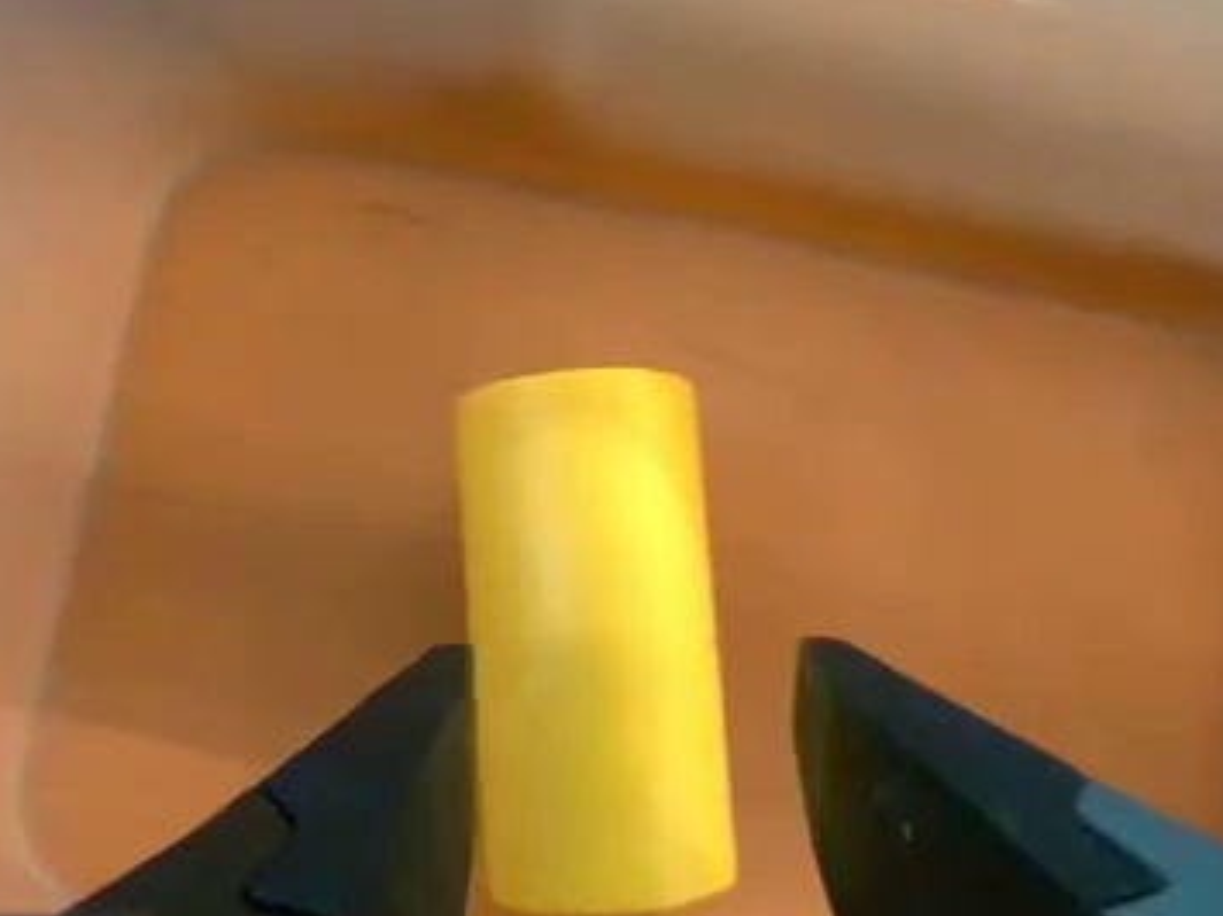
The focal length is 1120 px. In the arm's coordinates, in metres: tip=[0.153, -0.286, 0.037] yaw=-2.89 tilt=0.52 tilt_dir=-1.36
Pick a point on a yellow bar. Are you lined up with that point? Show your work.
Yellow bar: pixel (597, 638)
Going straight down, the gripper lands at: (647, 687)
Gap right in the image: about -0.005 m
Gap up in the image: about 0.005 m
Image right, in the arm's axes = (cos(yaw), sin(yaw)) = (cos(-2.89), sin(-2.89)) = (-0.969, -0.249)
Image up, in the arm's axes = (-sin(yaw), cos(yaw)) = (0.249, -0.969)
Move = gap right * image right + gap up * image up = -0.005 * (-0.969, -0.249) + 0.005 * (0.249, -0.969) = (0.006, -0.004) m
Goal = tip + move = (0.153, -0.286) + (0.006, -0.004) = (0.159, -0.290) m
Distance to move = sqrt(0.006^2 + (-0.004)^2) = 0.007 m
Lined up (within 0.02 m)? 0.007 < 0.02, so yes
